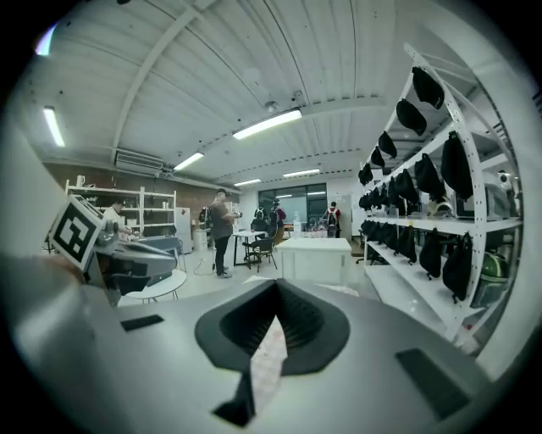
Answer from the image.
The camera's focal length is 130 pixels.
The depth of the surface at <226, 171> is 4.45 metres.
Taking depth into account, the surface at <237, 134> and the surface at <226, 171> are 2.86 metres apart.
From the lens, the surface at <222, 104> is about 1.52 metres away.
The direct distance between the surface at <222, 104> and the surface at <366, 180> works out to 2.55 metres.
The difference in camera distance, the surface at <285, 148> minus the surface at <366, 180>, is 1.41 metres.
The camera is separated from the surface at <174, 219> by 3.20 metres.
Along the camera's viewing axis, the surface at <237, 134> is 1.87 metres out.
